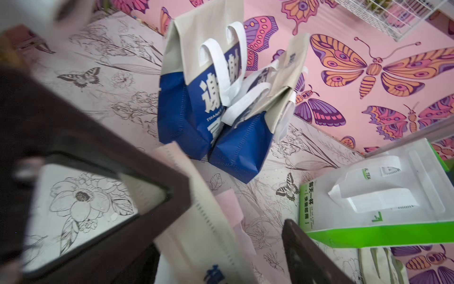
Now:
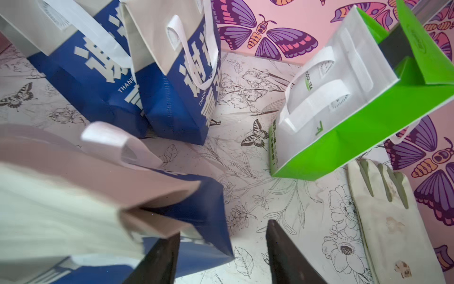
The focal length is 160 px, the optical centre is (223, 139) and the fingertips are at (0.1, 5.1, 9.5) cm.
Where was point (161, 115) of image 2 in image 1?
[230, 150]
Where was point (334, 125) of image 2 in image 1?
[396, 223]
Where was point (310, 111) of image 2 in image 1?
[379, 204]
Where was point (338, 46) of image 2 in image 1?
[406, 161]
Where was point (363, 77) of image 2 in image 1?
[435, 200]
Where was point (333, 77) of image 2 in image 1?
[400, 183]
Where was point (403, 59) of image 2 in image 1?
out of view
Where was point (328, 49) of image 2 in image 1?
[395, 158]
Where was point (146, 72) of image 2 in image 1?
[247, 120]
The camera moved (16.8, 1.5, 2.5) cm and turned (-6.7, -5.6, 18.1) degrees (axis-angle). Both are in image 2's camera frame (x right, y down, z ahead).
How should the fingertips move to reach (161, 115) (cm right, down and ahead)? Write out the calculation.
Match in image 1: (230, 150)
Lens distortion: small
Without the rotation = (230, 150) rotated by (6.7, 5.6, -18.1) degrees = (246, 126)
Parallax in x = 246 - 161 = 85 px
Pixels from centre = 246 - 223 = 23 px
Depth = (focal length · move right - pixels from centre · move ahead) / parallax = (160 · 16.8 - 23 · 2.5) / 85 = (2688 - 57.5) / 85 = 2630.5 / 85 = 30.9 cm
Right of the camera ≈ -11.9 cm
Down from the camera ≈ -4.4 cm
From the fingertips = (right, down, depth) - fingertips = (-11.9, -4.4, 30.9) - (0.1, 5.1, 9.5) = (-12.0, -9.5, 21.4) cm
Is that point where the fingertips would close? no
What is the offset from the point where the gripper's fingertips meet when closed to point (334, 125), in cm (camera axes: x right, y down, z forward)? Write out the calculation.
Match in image 1: (396, 223)
Lens distortion: small
Without the rotation = (396, 223) rotated by (6.7, 5.6, -18.1) degrees = (444, 145)
Parallax in x = 444 - 334 = 110 px
Pixels from centre = 444 - 223 = 221 px
Depth = (focal length · move right - pixels from centre · move ahead) / parallax = (160 · 16.8 - 221 · 2.5) / 110 = (2688 - 552.5) / 110 = 2135.5 / 110 = 19.4 cm
Right of the camera = (x - centre x) · depth / focal length = (334 - 223) · 19.4 / 160 = 13.5 cm
Down from the camera = (y - centre y) · depth / focal length = (125 - 139) · 19.4 / 160 = -1.7 cm
From the fingertips = (right, down, depth) - fingertips = (13.5, -1.7, 19.4) - (0.1, 5.1, 9.5) = (13.4, -6.8, 9.9) cm
Is that point where the fingertips would close? no
